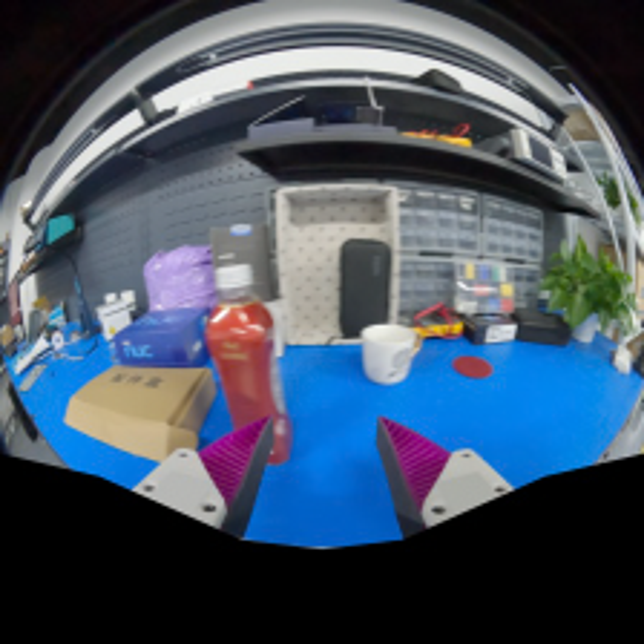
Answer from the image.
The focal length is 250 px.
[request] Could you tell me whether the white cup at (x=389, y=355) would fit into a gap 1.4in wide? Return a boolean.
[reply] False
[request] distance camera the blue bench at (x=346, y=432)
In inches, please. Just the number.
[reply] 12.5
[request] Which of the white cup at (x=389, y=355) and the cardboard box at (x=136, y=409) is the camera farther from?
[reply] white cup
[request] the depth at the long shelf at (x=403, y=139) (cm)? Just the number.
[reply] 40.9
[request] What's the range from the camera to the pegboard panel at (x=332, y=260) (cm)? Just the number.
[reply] 58.4
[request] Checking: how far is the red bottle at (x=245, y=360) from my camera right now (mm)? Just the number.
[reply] 217
